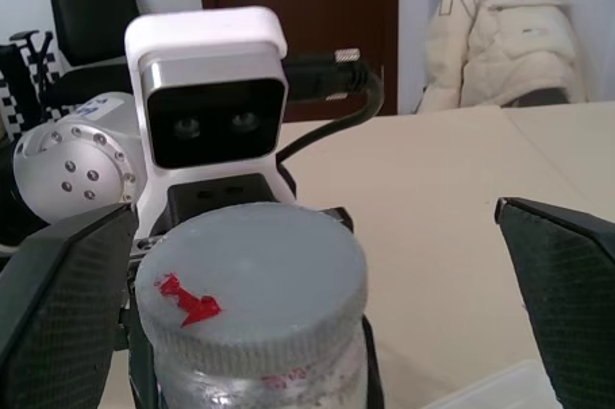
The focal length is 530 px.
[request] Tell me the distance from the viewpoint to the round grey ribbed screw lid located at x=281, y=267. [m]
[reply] Its depth is about 0.102 m.
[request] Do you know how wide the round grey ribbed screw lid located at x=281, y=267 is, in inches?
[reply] Close to 1.7 in.
